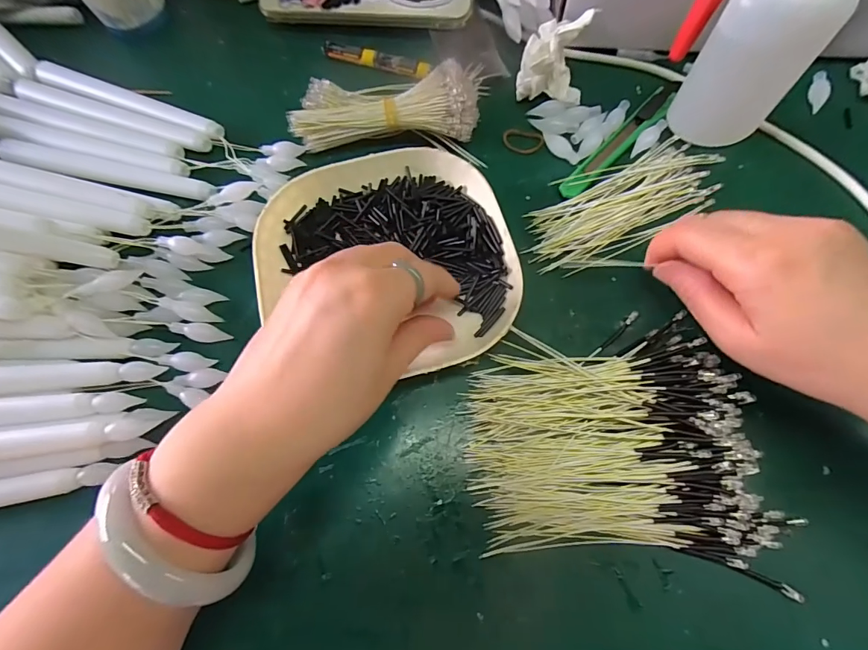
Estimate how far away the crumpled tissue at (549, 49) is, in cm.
27.4
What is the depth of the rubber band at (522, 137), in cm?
28.1
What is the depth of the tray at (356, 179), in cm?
24.4
